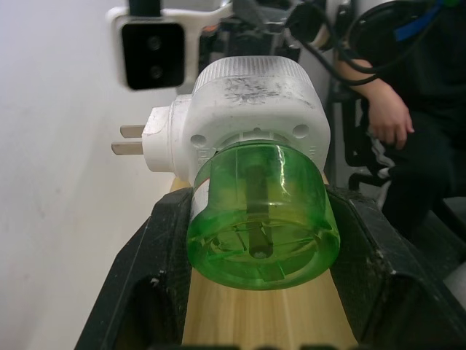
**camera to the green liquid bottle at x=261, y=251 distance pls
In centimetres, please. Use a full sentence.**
Relative to the camera, the green liquid bottle at x=261, y=251 sits at a depth of 7.9 centimetres.

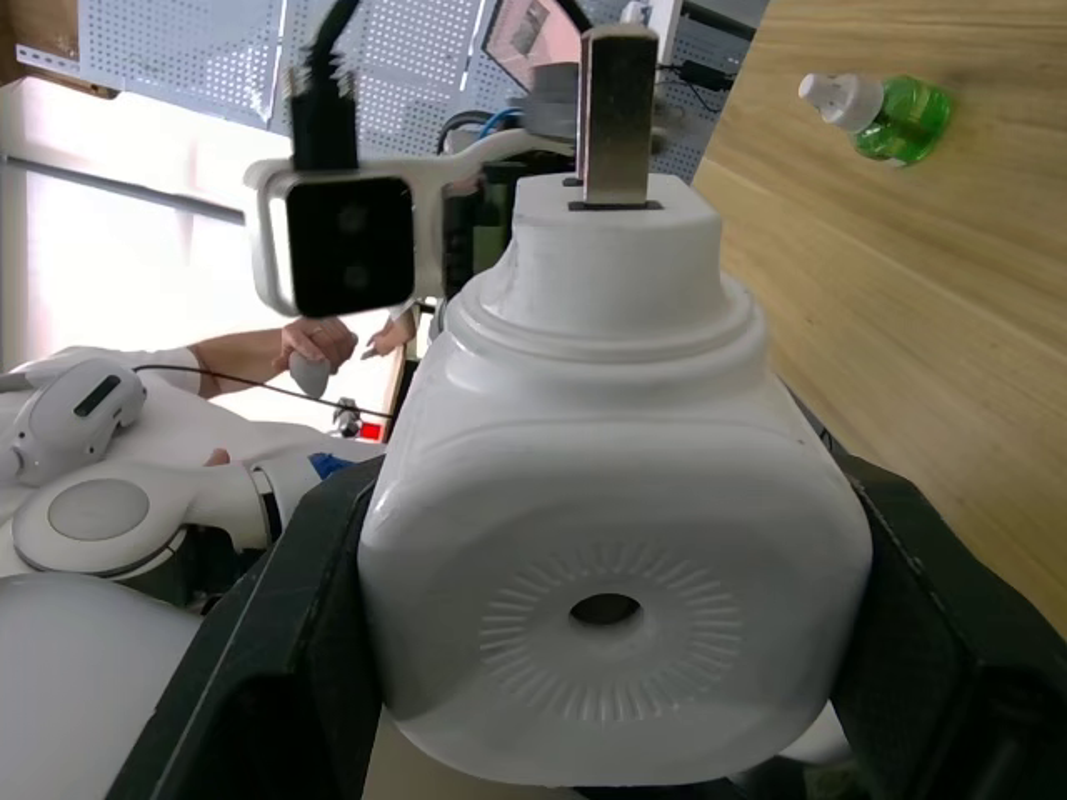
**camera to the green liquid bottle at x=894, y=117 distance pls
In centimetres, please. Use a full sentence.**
Relative to the camera, the green liquid bottle at x=894, y=117 sits at a depth of 35.9 centimetres.

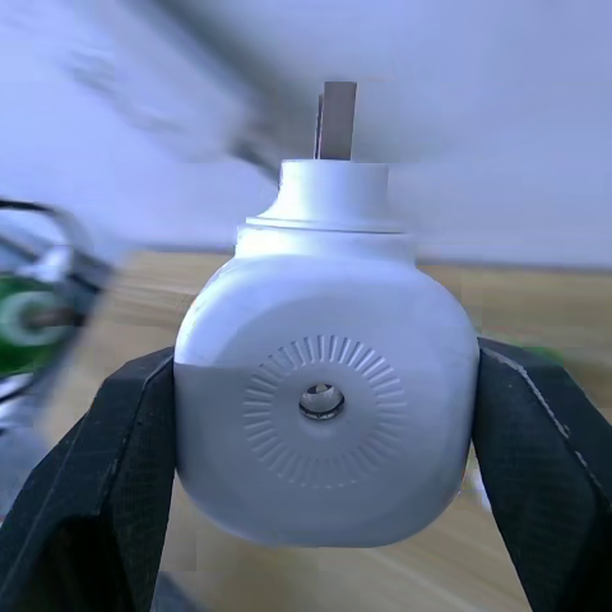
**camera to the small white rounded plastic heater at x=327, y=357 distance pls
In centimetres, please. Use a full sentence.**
Relative to the camera, the small white rounded plastic heater at x=327, y=357 sits at a depth of 8.5 centimetres.

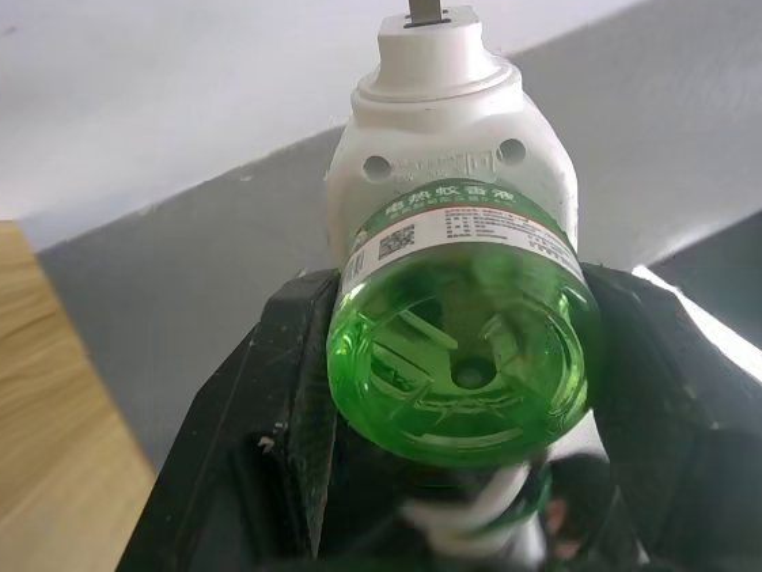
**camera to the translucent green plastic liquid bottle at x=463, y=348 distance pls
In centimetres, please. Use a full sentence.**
Relative to the camera, the translucent green plastic liquid bottle at x=463, y=348 sits at a depth of 7.9 centimetres.

